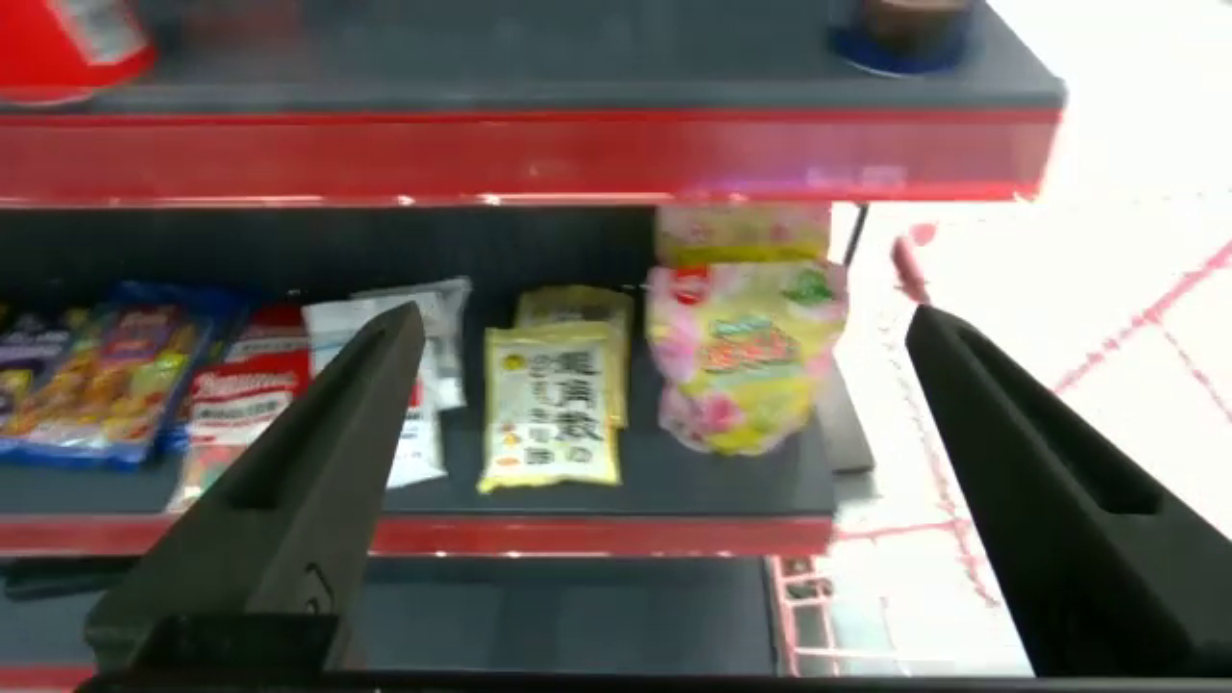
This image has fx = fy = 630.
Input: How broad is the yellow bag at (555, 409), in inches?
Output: Around 5 inches, I'd say.
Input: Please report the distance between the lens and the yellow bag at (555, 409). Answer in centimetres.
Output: That's 63 centimetres.
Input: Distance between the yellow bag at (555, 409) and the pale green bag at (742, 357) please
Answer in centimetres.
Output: Just about 20 centimetres.
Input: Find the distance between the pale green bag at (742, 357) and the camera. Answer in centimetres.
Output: The camera is 54 centimetres from the pale green bag at (742, 357).
